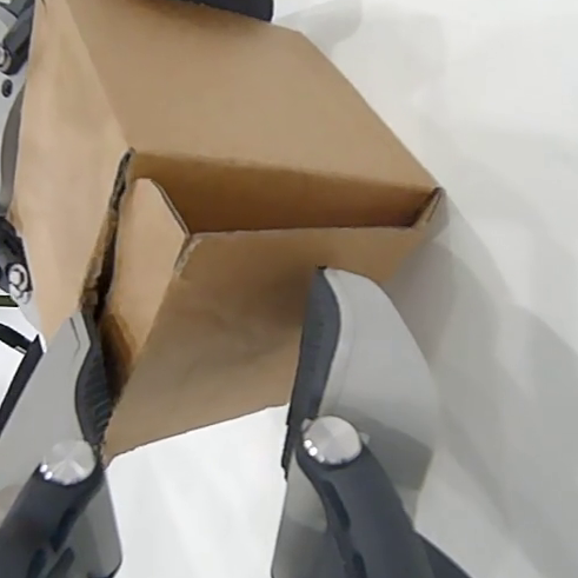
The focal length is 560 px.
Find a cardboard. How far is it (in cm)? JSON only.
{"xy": [197, 160], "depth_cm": 11.0}
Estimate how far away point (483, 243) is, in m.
0.134
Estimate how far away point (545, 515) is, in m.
0.119
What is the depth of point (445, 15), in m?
0.143
